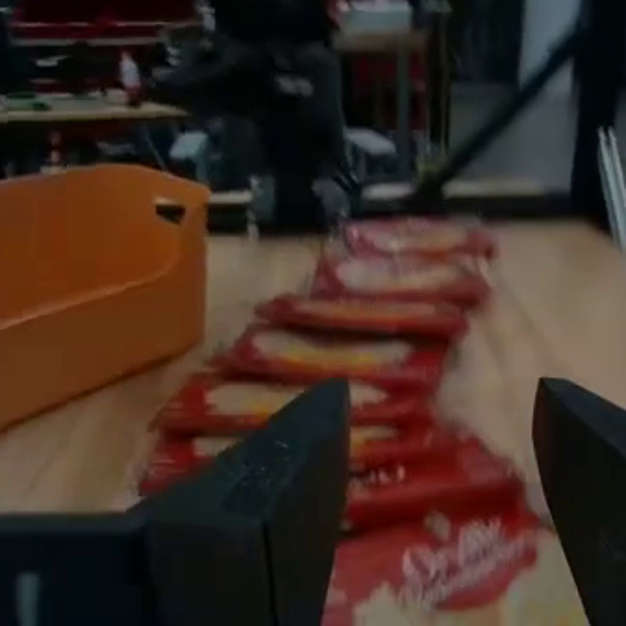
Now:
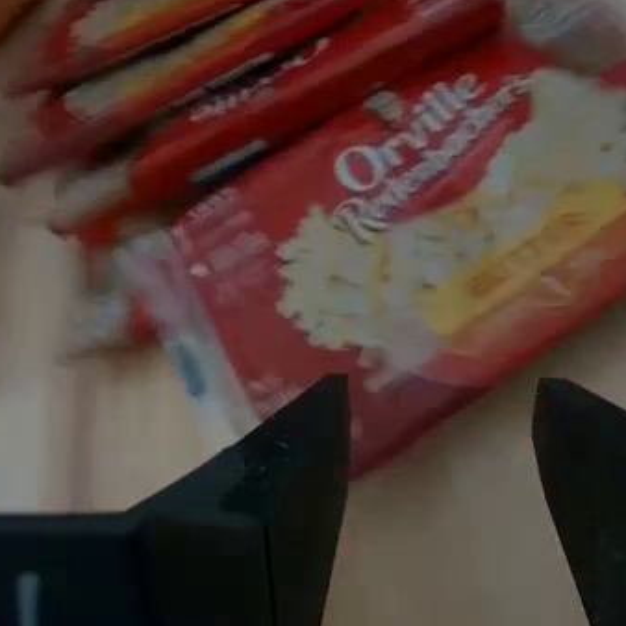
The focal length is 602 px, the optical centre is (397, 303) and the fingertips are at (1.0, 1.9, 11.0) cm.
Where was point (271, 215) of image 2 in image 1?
[352, 581]
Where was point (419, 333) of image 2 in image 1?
out of view
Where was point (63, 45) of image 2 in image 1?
[201, 404]
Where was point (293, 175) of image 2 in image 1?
[372, 555]
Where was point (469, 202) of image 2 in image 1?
[492, 612]
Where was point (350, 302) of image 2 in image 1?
out of view
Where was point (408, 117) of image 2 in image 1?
[453, 538]
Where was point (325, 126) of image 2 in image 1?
[396, 527]
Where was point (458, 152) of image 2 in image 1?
[485, 573]
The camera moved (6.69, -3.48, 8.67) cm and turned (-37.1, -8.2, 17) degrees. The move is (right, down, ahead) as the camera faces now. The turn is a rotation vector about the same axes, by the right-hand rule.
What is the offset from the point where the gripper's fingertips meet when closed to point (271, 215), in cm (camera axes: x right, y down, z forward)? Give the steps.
In image 1: (352, 581)
Lens distortion: small
Without the rotation = (352, 581) rotated by (37.1, 8.2, -17) degrees = (461, 165)
Shift in x = 461 - 271 = 190 px
Pixels from centre = 461 - 397 = 64 px
Depth = (focal length × move right - pixels from centre × move ahead) / shift = (602 × 6.69 - 64 × 8.67) / 190 = (4027.38 - 554.88) / 190 = 3472.5 / 190 = 18.3 cm
Right of the camera = (x - centre x) × depth / focal length = (271 - 397) × 18.3 / 602 = -3.8 cm
Down from the camera = (y - centre y) × depth / focal length = (215 - 303) × 18.3 / 602 = -2.7 cm
Offset = (right, down, depth) - fingertips = (-3.8, -2.7, 18.3) - (1.0, 1.9, 11.0) = (-4.8, -4.6, 7.3) cm
Is that point where the fingertips would close? no
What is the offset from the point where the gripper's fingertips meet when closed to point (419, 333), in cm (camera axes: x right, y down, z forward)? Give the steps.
In image 1: out of view, so can't triangulate
Estimated depth ≈ 16.1 cm
Right of the camera = (x - centre x) × depth / focal length = (419 - 397) × 16.1 / 602 = 0.6 cm
Down from the camera = (y - centre y) × depth / focal length = (333 - 303) × 16.1 / 602 = 0.8 cm
Offset = (right, down, depth) - fingertips = (0.6, 0.8, 16.1) - (1.0, 1.9, 11.0) = (-0.4, -1.1, 5.1) cm
Is that point where the fingertips would close? no
